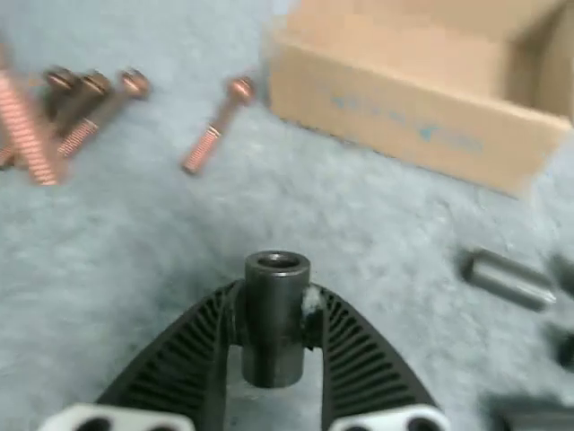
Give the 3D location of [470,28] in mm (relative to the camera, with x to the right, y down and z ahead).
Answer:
(131, -142, 307)

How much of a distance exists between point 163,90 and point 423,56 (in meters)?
0.185

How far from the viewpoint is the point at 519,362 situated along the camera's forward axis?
17.6cm

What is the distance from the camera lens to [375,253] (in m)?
0.204

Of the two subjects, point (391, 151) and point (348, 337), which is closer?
point (348, 337)

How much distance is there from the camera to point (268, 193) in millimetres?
223

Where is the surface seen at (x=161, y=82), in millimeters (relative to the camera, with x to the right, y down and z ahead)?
(-90, -89, 270)

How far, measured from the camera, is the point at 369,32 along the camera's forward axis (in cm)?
30.8

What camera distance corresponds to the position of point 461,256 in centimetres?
20.5

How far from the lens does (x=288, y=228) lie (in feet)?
0.692

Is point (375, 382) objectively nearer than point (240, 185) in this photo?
Yes

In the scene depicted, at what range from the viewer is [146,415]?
0.073 m

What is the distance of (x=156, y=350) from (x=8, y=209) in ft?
0.570

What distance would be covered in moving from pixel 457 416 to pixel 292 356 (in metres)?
0.090

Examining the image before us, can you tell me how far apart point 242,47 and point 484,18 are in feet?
0.587

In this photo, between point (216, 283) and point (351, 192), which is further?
point (351, 192)

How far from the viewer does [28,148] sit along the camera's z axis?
100 millimetres
